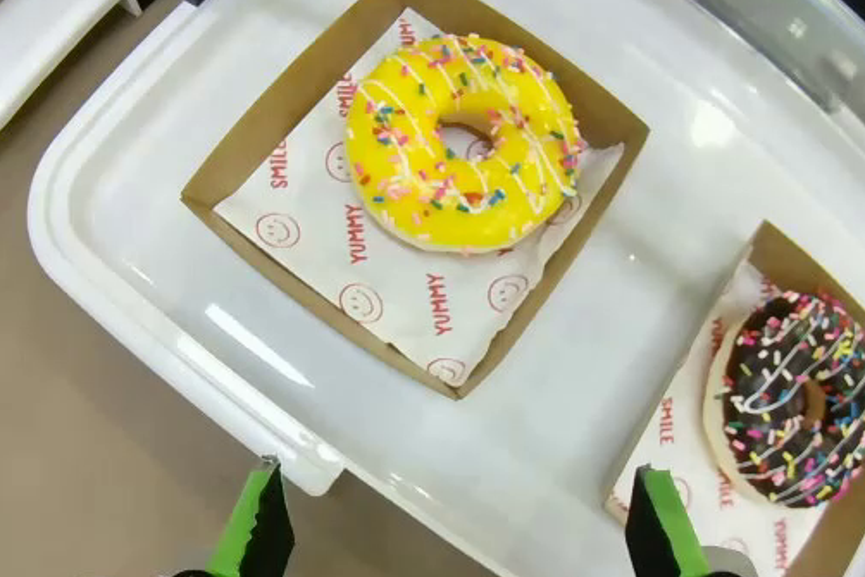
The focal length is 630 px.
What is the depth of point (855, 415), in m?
0.23
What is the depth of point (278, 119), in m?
0.24
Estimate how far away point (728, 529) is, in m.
0.25
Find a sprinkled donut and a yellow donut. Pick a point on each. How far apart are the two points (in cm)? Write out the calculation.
Sprinkled donut: at (791, 414), depth ≈ 21.9 cm
Yellow donut: at (438, 198), depth ≈ 22.4 cm
Gap across the image ≈ 16.4 cm
Depth gap = 22.4 - 21.9 = 0.5 cm
Total distance = √(gap across the image² + depth gap²) = √(16.4² + 0.5²) = 16.4 cm
